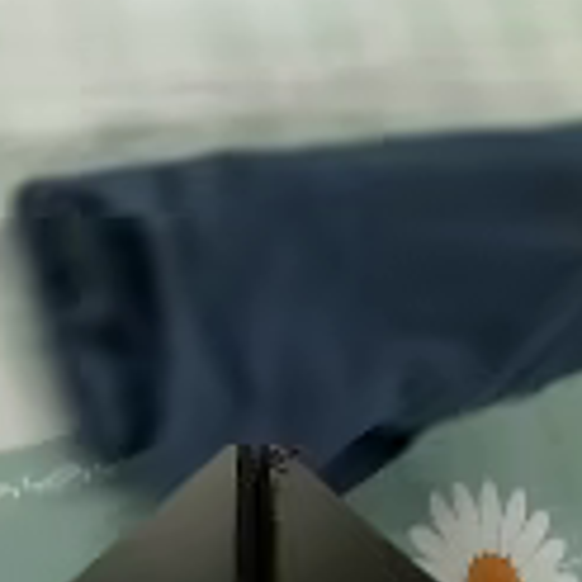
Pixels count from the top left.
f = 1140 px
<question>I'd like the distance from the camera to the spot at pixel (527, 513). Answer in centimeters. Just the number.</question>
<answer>62.3</answer>
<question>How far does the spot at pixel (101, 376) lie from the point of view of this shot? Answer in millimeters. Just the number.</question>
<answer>524</answer>
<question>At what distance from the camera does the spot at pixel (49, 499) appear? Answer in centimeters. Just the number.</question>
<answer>49.2</answer>
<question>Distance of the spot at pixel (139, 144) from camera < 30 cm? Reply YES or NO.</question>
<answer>NO</answer>
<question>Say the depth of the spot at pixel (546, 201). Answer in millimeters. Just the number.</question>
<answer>705</answer>
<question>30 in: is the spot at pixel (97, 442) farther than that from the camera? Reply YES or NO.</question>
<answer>NO</answer>
